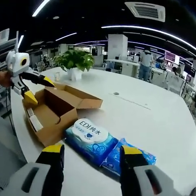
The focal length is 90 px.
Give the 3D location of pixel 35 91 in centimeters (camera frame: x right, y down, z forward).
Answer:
(-52.6, -6.6, 59.3)

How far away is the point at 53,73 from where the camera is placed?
112.9 centimetres

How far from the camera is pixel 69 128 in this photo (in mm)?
241

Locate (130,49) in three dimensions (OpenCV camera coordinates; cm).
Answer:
(251.1, -377.1, 557.8)

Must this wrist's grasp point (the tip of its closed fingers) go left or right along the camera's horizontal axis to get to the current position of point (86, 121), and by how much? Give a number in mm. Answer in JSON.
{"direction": "left", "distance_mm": 39}

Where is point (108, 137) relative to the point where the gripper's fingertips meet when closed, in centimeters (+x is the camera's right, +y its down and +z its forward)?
(2.8, 3.9, 8.8)

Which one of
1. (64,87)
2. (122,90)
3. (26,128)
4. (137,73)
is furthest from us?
(137,73)

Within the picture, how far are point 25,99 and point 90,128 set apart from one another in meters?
0.207

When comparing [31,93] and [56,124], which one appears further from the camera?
[56,124]

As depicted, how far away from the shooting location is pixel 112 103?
1.522 feet

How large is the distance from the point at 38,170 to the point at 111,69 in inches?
169.83

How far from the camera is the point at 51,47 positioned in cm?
504.4

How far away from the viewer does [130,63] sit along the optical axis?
9.280 feet

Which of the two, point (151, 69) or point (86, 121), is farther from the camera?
point (151, 69)

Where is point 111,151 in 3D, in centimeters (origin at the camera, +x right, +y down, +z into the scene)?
(3.5, 12.9, 17.7)

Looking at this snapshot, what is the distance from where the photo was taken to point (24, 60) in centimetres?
17.8

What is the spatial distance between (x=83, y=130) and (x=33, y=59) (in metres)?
6.780

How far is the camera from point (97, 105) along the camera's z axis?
1.205 ft

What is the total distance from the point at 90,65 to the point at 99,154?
746 mm

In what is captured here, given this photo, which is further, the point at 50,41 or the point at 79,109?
the point at 50,41

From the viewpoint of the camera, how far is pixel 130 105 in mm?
453

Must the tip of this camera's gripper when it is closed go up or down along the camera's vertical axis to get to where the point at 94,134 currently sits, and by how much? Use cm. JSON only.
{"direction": "down", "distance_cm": 2.9}

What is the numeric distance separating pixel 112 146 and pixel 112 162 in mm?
48

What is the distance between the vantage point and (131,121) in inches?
13.78

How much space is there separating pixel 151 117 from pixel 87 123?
33.2cm

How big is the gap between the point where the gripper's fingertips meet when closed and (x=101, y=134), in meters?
0.092

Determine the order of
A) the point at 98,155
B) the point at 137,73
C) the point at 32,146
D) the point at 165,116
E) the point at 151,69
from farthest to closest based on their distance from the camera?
1. the point at 137,73
2. the point at 151,69
3. the point at 165,116
4. the point at 32,146
5. the point at 98,155
